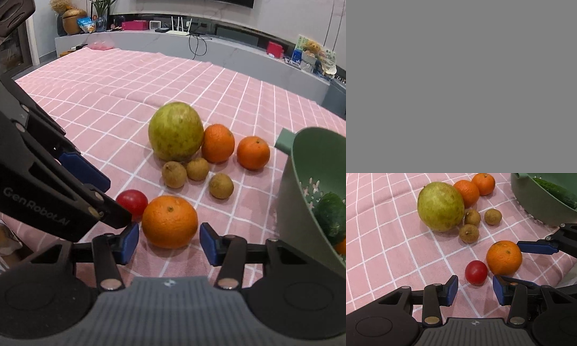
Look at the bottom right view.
The true width of the red tomato near (476,272) is 0.029 m.
In this image, the depth of the red tomato near (476,272) is roughly 0.171 m.
